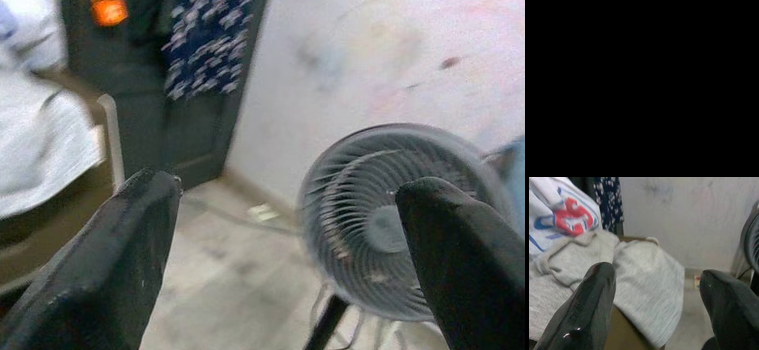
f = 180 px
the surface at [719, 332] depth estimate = 78mm
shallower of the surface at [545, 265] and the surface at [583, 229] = the surface at [545, 265]
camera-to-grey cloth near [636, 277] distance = 289mm
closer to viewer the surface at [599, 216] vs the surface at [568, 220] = the surface at [568, 220]
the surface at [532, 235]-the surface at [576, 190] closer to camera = the surface at [532, 235]
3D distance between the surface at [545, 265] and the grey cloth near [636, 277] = 141mm
